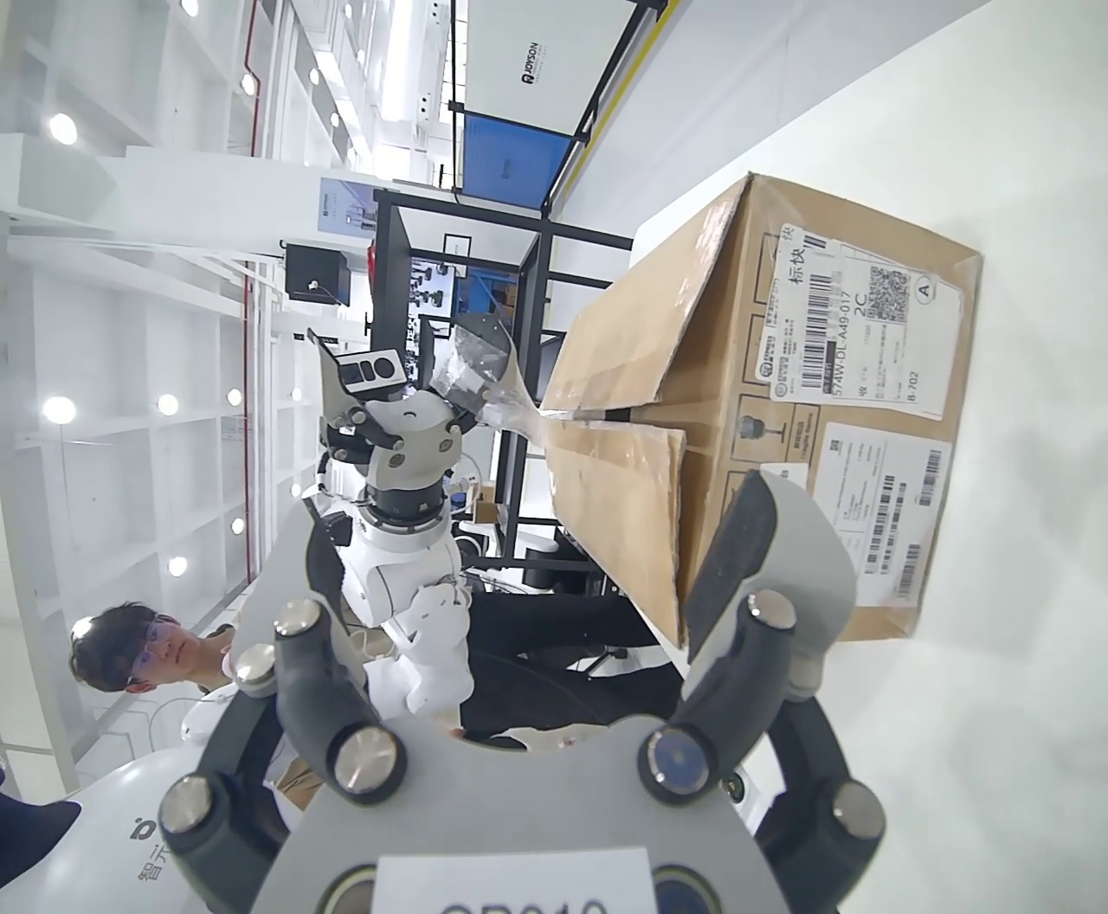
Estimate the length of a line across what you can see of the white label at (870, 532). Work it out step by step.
Physical size ≈ 10.0 cm
Opposite edges: (858, 604), (889, 432)
Size in pixels = sqrt((889 - 858)^2 + (604 - 432)^2) = 175 px
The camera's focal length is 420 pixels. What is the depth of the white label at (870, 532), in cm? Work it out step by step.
Distance from the camera = focal length * physical size / size in pixels = 420 * 10.0 / 175 = 24.0 cm
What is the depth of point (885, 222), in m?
0.208
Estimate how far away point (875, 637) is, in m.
0.245
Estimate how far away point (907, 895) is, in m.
0.226
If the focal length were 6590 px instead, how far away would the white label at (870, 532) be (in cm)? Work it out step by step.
Distance from the camera = focal length * physical size / size in pixels = 6590 * 10.0 / 175 = 376.6 cm
